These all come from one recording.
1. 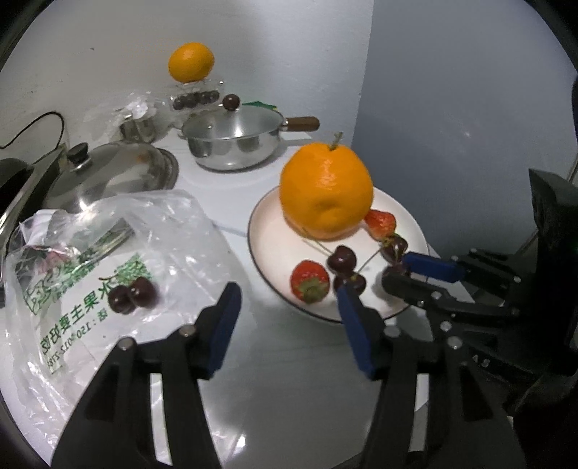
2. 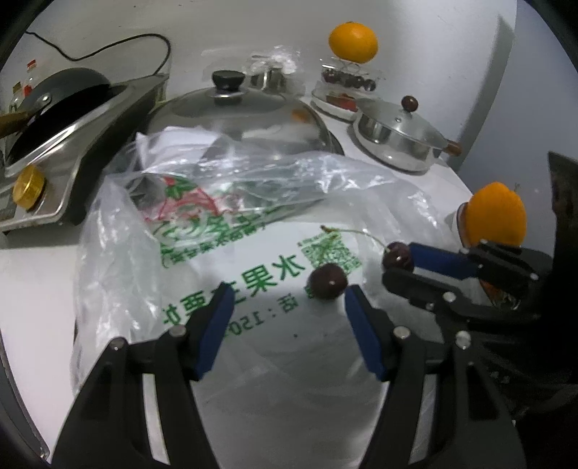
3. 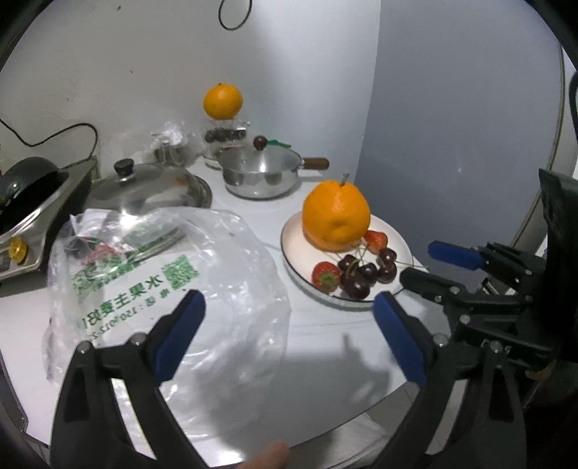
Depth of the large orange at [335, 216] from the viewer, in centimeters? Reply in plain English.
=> 26.1cm.
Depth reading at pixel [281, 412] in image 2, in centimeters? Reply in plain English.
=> That's 10.6cm.
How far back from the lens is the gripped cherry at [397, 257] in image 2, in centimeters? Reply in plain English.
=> 13.4cm from the camera.
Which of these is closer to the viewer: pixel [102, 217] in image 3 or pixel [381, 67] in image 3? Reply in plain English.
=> Pixel [102, 217] in image 3, it seems.
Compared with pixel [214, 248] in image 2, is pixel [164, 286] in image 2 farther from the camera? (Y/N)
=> N
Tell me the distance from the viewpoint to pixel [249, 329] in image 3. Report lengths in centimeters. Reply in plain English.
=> 21.1cm, roughly.
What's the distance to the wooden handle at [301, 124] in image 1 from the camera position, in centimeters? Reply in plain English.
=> Roughly 34.5cm from the viewpoint.
